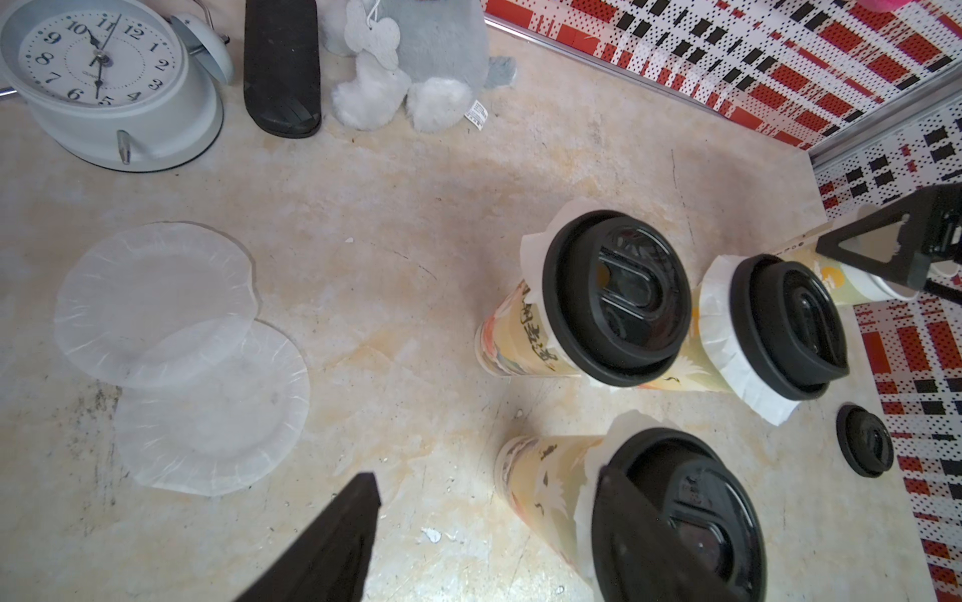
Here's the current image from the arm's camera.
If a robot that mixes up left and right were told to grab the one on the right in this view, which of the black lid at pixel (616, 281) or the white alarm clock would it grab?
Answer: The white alarm clock.
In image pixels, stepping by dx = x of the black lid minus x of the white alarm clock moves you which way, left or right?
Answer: Right.
